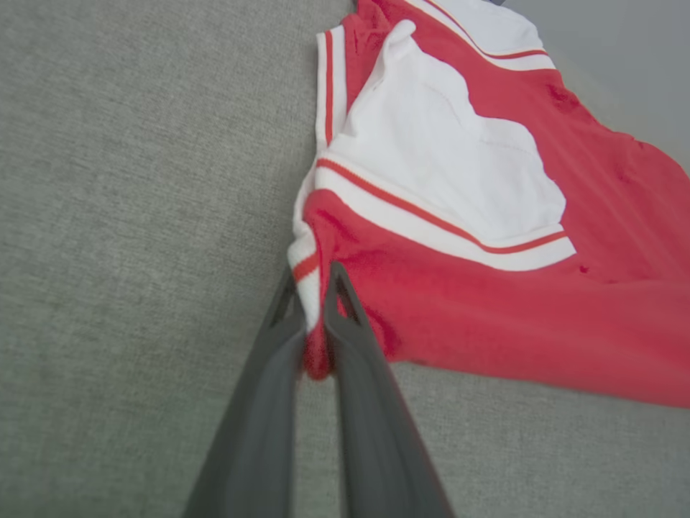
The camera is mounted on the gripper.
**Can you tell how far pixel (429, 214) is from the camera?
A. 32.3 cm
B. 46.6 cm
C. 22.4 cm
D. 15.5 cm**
D

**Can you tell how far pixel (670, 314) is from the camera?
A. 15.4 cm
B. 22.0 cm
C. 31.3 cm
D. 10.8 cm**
B

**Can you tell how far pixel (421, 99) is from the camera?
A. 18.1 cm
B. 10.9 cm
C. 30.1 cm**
A

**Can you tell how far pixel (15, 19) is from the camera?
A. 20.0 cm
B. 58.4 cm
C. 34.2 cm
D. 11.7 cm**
D

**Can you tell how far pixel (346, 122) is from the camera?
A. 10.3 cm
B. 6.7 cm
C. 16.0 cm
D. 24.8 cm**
C

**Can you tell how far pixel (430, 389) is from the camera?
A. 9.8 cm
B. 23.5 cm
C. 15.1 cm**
C

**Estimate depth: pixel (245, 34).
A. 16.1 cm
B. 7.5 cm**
A

